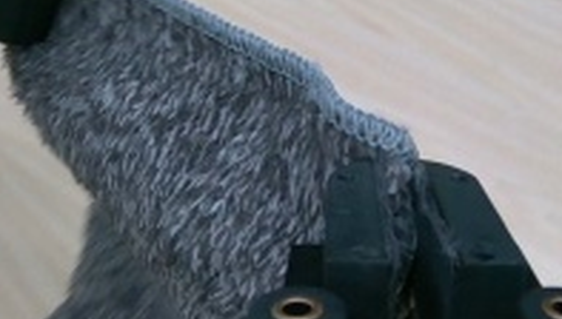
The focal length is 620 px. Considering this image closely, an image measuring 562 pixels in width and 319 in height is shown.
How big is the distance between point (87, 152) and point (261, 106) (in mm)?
56

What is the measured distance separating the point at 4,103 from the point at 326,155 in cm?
27.1

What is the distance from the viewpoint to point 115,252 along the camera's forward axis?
0.885 ft

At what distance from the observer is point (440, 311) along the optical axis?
0.259 ft

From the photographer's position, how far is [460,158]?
29.1 centimetres

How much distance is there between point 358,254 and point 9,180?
0.864 ft

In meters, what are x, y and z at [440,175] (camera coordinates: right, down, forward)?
(0.026, 0.003, 0.099)

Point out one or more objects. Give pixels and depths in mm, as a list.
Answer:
- towel [201, 146]: 143 mm

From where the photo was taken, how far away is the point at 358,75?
1.099ft

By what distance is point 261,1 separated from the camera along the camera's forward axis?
38.6 cm

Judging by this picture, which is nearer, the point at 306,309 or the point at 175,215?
the point at 306,309

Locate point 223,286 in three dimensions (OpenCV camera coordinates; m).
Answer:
(-0.011, 0.024, 0.121)

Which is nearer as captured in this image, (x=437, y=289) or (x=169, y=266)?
(x=437, y=289)

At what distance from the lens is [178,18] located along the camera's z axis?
0.512 ft

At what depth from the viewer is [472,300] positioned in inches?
2.91

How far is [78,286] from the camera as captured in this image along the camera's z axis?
10.23 inches

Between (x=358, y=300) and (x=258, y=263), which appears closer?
(x=358, y=300)

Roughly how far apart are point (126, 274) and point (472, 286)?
0.683ft
